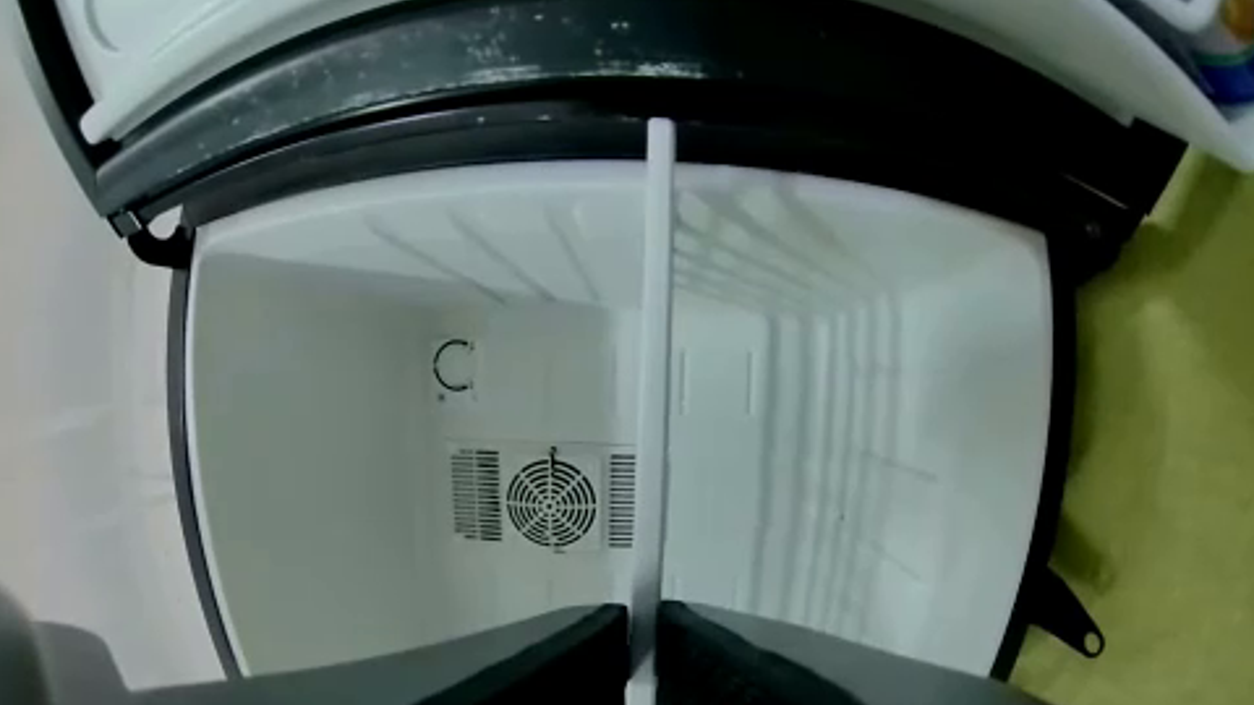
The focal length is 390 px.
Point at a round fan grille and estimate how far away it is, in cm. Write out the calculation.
Location: (549, 497)
Edge pixels: (520, 471), (585, 536)
Size in the image = sqrt((585 - 520)^2 + (536 - 471)^2) = 92 px
Physical size ≈ 8.3 cm
Depth = focal length * physical size / size in the image = 390 * 8.3 / 92 = 35.2 cm
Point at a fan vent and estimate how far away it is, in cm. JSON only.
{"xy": [474, 468], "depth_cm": 34.6}
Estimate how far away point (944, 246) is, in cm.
14.9
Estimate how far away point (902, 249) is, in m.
0.160
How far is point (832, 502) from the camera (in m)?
0.327
